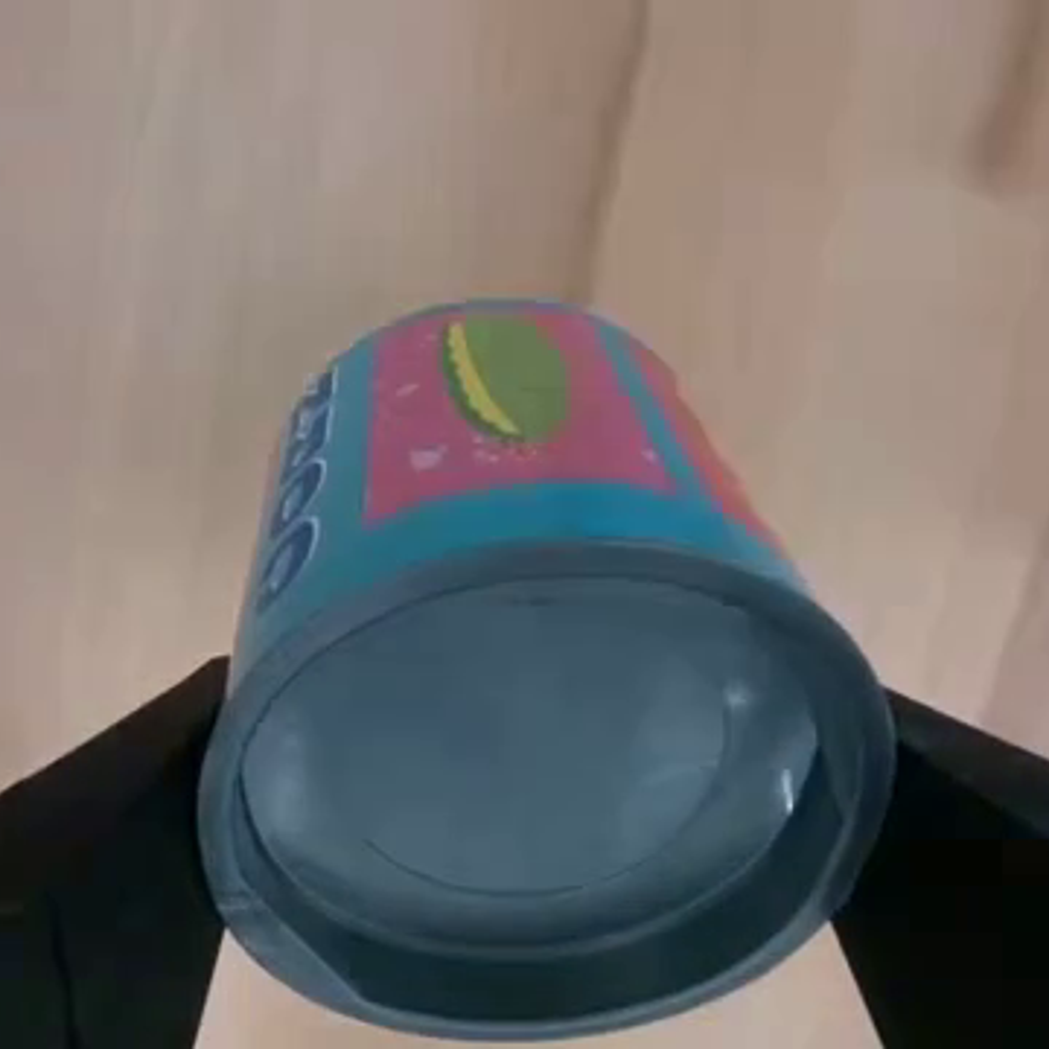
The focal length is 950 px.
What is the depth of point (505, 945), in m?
0.10
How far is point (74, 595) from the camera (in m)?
0.18
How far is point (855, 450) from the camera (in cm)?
19.6
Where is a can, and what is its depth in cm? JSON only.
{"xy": [543, 799], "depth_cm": 9.3}
